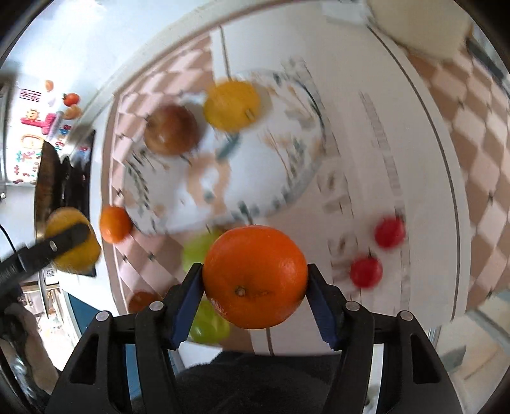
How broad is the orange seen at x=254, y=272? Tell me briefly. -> From the image, the width of the orange seen at x=254, y=272 is estimated at 2.2 in.
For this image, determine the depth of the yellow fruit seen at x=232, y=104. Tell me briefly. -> The yellow fruit seen at x=232, y=104 is at a depth of 6.0 in.
